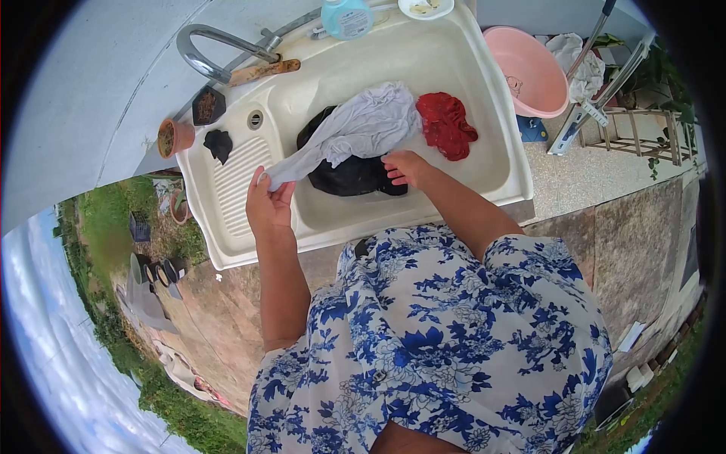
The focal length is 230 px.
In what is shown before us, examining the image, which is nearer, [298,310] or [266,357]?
[266,357]

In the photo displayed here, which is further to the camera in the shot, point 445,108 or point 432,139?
point 432,139

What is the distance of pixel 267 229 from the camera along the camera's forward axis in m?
0.347

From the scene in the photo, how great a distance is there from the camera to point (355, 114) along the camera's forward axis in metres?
0.596

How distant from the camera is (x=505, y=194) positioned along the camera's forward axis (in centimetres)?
46.2

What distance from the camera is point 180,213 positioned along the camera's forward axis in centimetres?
164.2

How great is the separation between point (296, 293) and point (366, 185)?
378 mm

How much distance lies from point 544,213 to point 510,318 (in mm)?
1388

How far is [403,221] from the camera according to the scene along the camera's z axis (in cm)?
55.4

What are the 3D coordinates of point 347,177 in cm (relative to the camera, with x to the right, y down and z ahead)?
(-2.8, -15.0, 63.0)

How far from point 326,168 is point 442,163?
13.06 inches

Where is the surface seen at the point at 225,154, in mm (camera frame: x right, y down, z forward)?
(-453, -268, 675)

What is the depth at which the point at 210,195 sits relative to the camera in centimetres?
73.8

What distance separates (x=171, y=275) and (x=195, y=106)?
8.482 feet

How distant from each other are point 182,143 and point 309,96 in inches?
17.80

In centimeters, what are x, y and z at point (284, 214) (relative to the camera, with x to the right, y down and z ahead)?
(-12.6, -3.1, 38.4)

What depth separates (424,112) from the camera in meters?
0.572

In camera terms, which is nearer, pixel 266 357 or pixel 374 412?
pixel 374 412

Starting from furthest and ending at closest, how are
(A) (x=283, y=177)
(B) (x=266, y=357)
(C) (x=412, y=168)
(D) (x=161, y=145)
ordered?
(D) (x=161, y=145)
(C) (x=412, y=168)
(A) (x=283, y=177)
(B) (x=266, y=357)

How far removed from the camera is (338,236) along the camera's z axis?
1.997ft

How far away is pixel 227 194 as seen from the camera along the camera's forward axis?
28.70 inches

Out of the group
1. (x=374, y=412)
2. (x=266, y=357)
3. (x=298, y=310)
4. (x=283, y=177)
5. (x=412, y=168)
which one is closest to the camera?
(x=374, y=412)

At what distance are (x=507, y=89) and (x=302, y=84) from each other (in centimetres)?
55.4
